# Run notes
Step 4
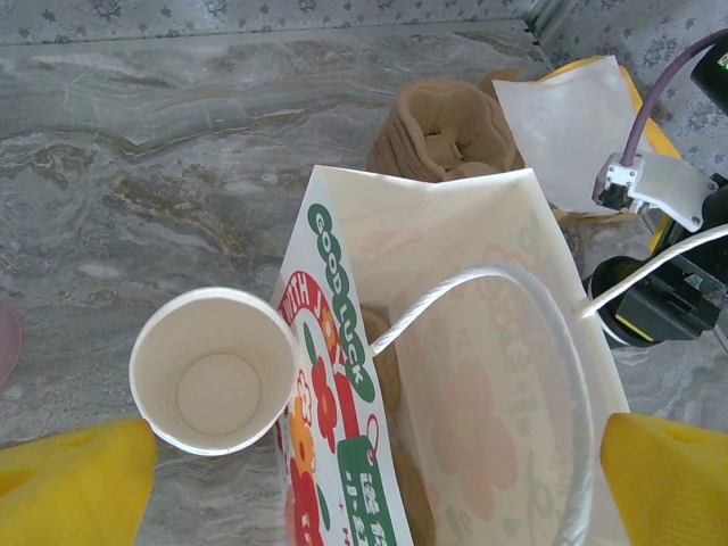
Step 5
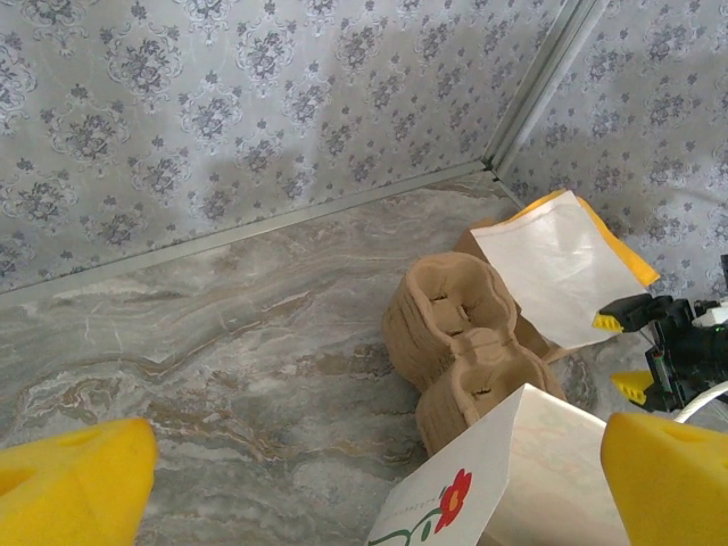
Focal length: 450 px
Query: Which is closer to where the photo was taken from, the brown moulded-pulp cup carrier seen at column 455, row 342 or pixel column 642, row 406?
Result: brown moulded-pulp cup carrier seen at column 455, row 342
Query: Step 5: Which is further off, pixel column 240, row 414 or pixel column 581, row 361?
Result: pixel column 581, row 361
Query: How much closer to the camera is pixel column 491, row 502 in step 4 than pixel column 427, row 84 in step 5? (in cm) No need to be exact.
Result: 36
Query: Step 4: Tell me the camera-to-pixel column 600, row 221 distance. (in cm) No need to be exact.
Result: 59
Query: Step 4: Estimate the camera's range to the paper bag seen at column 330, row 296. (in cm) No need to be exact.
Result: 20
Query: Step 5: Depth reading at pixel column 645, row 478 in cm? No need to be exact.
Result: 8
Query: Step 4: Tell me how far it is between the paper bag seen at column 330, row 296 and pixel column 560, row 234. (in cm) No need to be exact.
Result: 11
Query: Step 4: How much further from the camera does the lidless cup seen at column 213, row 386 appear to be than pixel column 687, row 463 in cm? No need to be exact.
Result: 27
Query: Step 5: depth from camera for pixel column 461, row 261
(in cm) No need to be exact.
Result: 47
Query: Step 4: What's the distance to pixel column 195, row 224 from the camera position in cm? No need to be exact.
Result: 44
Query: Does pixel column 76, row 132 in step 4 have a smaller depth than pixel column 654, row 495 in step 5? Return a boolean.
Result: false
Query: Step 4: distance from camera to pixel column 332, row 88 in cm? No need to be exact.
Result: 56
